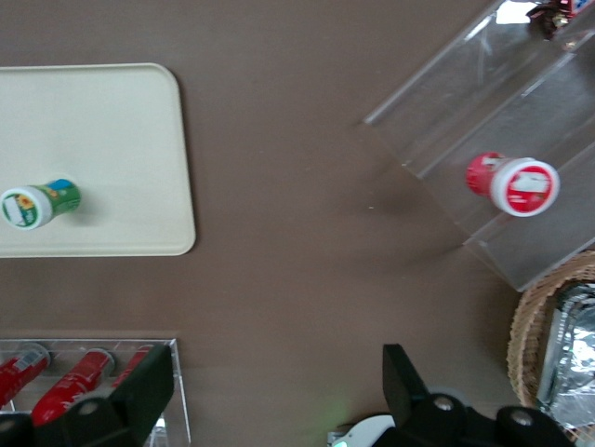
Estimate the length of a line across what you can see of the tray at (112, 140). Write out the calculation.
Real size ≈ 27.4 cm
Edges: (95, 65), (98, 256)
Size in the image = √((98 - 95)² + (256 - 65)²) = 191 px
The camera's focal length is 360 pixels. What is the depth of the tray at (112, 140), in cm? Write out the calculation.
Depth = focal length · real size / size in the image = 360 · 27.4 / 191 = 51.6 cm
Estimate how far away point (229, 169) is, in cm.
50.8
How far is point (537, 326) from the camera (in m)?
0.515
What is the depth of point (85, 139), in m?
0.498
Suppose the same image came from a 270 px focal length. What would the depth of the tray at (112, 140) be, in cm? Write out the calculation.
Depth = focal length · real size / size in the image = 270 · 27.4 / 191 = 38.7 cm
